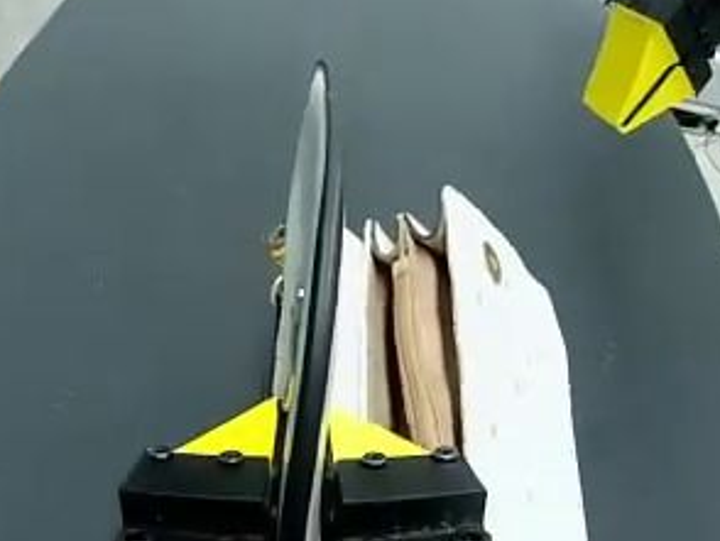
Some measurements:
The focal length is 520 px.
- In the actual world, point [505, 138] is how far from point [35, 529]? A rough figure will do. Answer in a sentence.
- Measured in 3D, the distance from point [505, 138] to point [35, 529] is 44 centimeters.
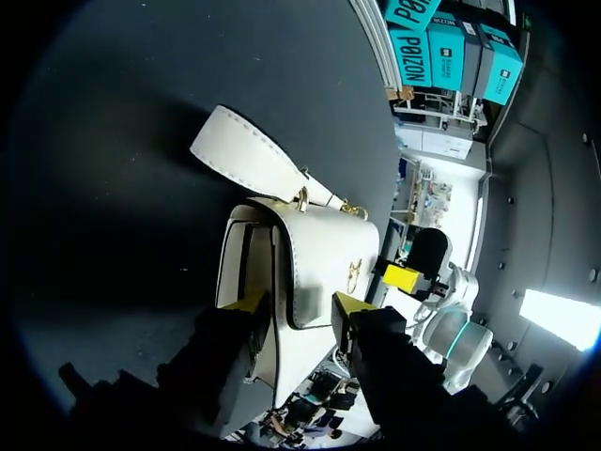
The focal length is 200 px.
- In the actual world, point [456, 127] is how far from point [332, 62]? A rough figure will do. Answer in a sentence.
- Measured in 3D, the distance from point [456, 127] to point [332, 62] is 489 centimeters.
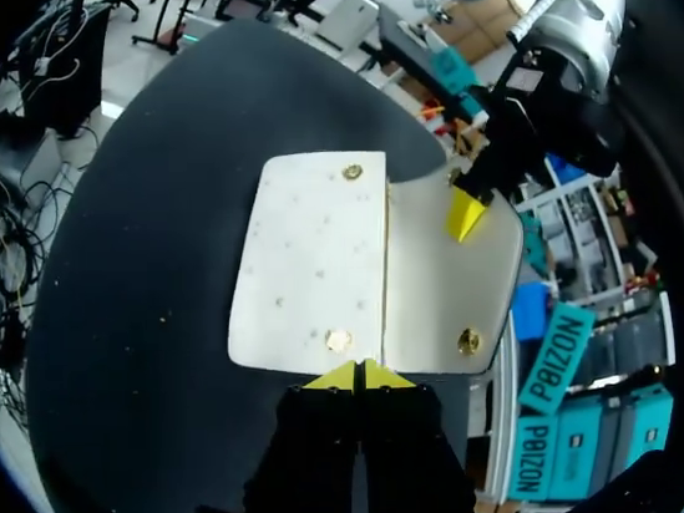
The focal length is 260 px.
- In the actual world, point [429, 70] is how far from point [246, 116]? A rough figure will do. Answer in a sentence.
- Measured in 3D, the distance from point [429, 70] to point [246, 116] is 117 centimeters.
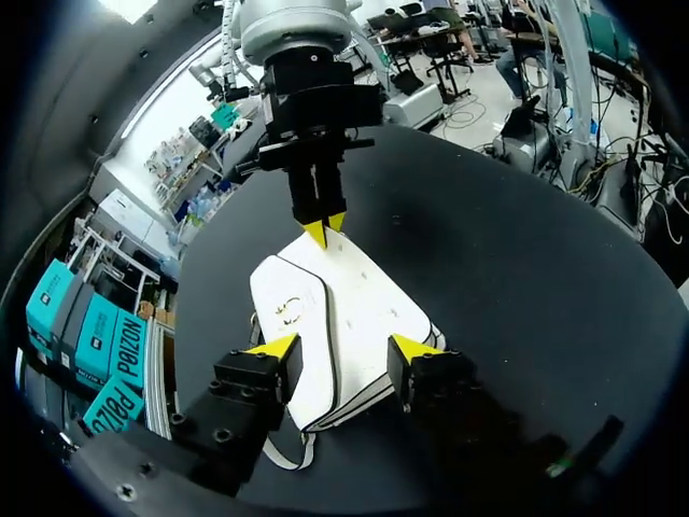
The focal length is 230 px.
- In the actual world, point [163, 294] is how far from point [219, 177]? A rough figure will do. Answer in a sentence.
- Measured in 3D, the distance from point [163, 294] to point [219, 177] is 267 centimeters.
